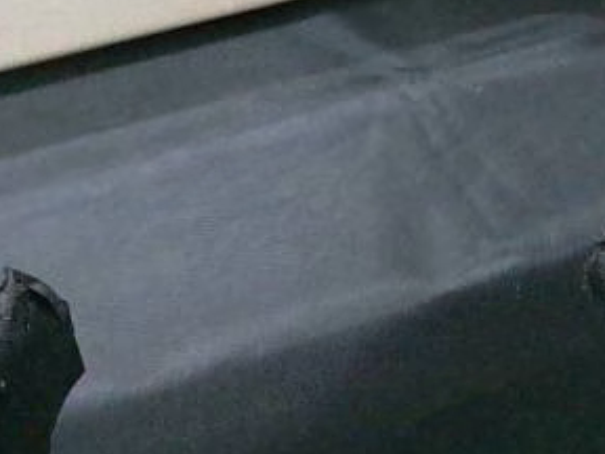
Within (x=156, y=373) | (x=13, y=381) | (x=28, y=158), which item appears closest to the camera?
(x=13, y=381)

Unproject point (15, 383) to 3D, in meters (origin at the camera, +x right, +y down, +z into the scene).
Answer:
(-0.029, 0.016, 0.085)

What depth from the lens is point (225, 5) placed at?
30.4cm

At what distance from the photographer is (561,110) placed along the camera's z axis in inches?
10.22

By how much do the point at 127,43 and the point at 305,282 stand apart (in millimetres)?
136

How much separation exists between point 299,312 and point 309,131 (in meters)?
0.07

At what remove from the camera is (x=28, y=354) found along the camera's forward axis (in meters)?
0.09

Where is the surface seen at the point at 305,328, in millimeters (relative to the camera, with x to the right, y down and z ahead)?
(0, 24, 206)

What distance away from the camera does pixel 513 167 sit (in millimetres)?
242

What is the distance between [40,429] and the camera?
9.1cm

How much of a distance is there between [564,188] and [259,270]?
0.282ft

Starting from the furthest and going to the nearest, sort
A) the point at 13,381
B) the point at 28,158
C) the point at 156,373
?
the point at 28,158 > the point at 156,373 > the point at 13,381

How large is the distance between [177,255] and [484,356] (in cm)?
8.2

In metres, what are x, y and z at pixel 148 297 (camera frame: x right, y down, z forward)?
(-0.039, 0.018, 0.215)

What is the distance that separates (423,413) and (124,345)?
2.94 inches

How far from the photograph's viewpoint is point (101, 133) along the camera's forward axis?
0.871 ft

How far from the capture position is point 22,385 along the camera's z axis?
87 mm

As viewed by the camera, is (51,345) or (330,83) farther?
(330,83)

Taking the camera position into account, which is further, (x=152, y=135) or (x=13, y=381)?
(x=152, y=135)

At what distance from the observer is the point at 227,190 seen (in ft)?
0.80

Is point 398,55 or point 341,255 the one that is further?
point 398,55

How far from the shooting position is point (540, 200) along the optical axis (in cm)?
23.1

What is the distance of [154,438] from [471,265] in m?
0.09
